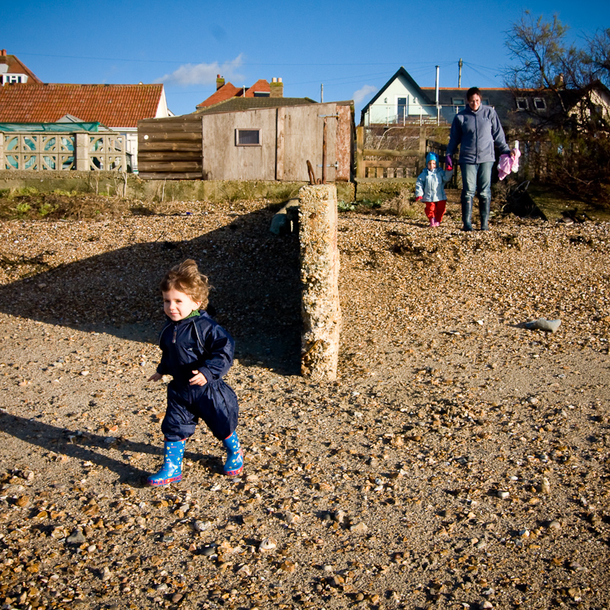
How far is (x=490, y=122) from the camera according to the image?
25.9ft

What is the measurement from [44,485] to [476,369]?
3.34 m

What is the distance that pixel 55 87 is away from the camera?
3322 centimetres

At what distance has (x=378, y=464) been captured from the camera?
3.42 meters

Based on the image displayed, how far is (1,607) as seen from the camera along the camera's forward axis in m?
2.26

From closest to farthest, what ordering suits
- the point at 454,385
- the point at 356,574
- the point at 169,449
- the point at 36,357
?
1. the point at 356,574
2. the point at 169,449
3. the point at 454,385
4. the point at 36,357

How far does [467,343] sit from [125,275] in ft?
14.9

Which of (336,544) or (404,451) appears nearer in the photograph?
(336,544)

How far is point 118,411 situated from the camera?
4.23m

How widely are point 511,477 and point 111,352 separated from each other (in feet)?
12.5

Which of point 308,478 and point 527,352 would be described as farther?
point 527,352

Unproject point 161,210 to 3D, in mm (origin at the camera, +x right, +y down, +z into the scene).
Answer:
(-2717, -1792, 10859)

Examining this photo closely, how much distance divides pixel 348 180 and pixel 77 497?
1068 centimetres

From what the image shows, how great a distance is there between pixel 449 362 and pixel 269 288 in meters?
2.64

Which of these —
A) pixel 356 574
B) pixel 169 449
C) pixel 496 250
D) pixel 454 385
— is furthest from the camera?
pixel 496 250

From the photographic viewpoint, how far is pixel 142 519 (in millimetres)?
2875

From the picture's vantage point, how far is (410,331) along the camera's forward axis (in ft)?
18.6

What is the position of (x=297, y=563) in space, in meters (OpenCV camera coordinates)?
(-0.03, 1.16, 2.57)

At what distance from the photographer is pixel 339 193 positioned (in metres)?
11.3

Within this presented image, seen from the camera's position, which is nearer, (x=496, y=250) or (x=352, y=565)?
(x=352, y=565)

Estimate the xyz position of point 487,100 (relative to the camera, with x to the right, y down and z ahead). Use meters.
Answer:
(12.62, -14.14, 39.50)

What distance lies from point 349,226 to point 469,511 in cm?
564

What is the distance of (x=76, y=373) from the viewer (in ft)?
16.4
